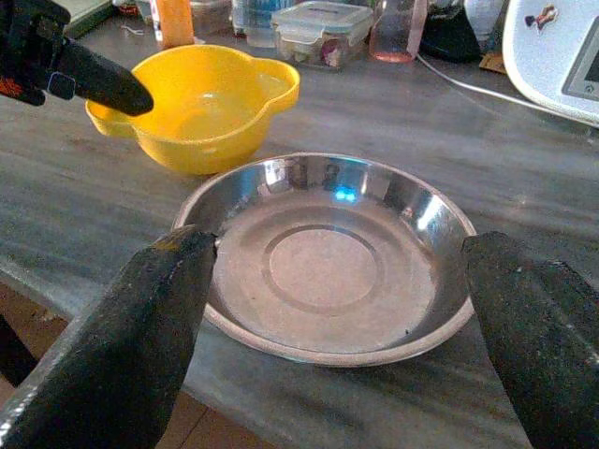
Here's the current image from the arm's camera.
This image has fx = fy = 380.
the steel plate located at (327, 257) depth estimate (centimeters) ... 22
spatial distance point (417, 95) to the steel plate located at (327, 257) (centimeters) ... 31
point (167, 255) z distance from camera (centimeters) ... 8
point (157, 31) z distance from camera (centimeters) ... 51
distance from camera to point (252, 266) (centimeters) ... 21
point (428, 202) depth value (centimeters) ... 23
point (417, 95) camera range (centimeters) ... 45
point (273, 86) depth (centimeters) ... 28
